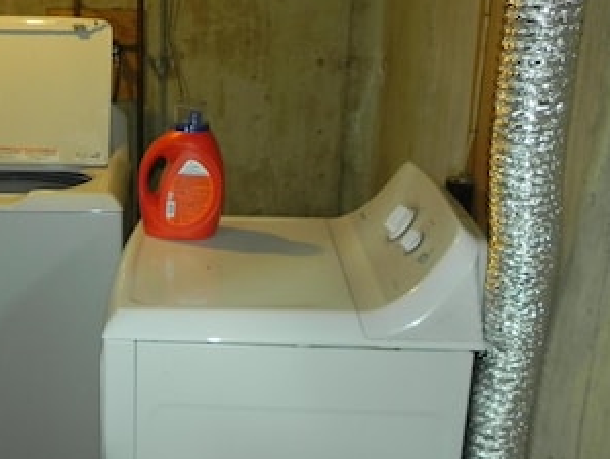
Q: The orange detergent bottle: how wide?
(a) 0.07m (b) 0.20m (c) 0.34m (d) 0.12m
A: b
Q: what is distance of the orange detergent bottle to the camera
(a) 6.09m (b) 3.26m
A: b
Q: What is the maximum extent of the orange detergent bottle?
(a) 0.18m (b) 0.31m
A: b
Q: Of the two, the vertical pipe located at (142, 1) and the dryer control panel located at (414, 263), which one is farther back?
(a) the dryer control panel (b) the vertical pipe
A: b
